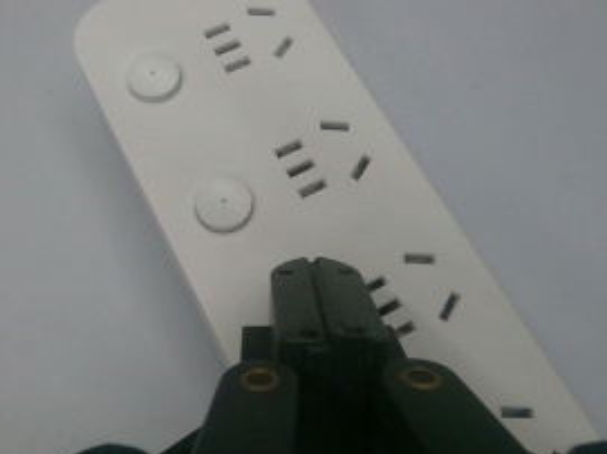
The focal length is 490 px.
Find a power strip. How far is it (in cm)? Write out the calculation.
Pixel: (278, 173)
Edges: (204, 316), (420, 173)
Size in pixels = sqrt((420 - 204)^2 + (316 - 173)^2) = 259 px
Physical size: about 6.6 cm
Depth = focal length * physical size / size in pixels = 490 * 6.6 / 259 = 12.5 cm
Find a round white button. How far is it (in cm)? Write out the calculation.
Pixel: (153, 72)
Edges: (128, 78), (180, 78)
Size in pixels = 180 - 128 = 52 px
Physical size: about 1.4 cm
Depth = focal length * physical size / size in pixels = 490 * 1.4 / 52 = 13.2 cm
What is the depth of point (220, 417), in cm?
6.3
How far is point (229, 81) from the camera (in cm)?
13.1
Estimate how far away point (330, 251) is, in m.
0.119
